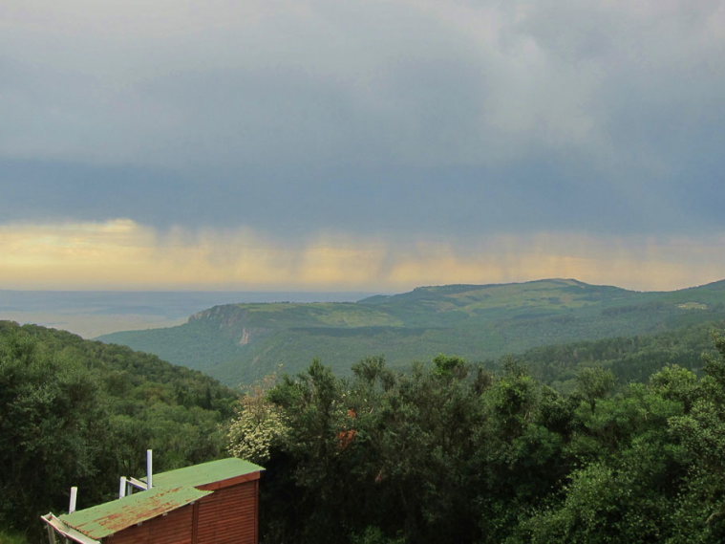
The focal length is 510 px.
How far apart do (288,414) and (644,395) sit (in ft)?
46.9

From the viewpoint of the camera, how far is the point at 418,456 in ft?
63.4

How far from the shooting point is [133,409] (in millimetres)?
45314

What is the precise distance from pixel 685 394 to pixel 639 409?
231 centimetres

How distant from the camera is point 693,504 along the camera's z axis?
1414 cm

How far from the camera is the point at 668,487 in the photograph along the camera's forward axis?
16.3 meters

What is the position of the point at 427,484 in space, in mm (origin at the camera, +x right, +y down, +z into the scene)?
(2448, 7968, 19069)

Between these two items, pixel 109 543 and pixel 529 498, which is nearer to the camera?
pixel 109 543

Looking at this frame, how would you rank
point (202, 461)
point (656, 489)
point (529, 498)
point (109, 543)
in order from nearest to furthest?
point (109, 543)
point (656, 489)
point (529, 498)
point (202, 461)

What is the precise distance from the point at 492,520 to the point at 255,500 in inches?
345

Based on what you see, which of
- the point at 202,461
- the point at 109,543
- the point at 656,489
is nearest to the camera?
the point at 109,543

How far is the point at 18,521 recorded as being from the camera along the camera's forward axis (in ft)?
65.2

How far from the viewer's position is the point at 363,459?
20.8 metres

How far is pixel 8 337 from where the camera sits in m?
23.8

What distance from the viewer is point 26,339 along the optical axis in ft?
75.2

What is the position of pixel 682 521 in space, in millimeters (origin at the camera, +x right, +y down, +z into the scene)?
(9133, 7122, 14277)

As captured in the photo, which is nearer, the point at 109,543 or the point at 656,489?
the point at 109,543

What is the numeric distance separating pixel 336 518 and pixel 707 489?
13.8m

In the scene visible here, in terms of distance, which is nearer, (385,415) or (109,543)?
(109,543)

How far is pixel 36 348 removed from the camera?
22995mm

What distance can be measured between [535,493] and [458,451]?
3457 mm

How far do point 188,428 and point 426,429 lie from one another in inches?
1034

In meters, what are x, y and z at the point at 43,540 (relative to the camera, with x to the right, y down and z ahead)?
(-11.65, 9.83, 19.01)
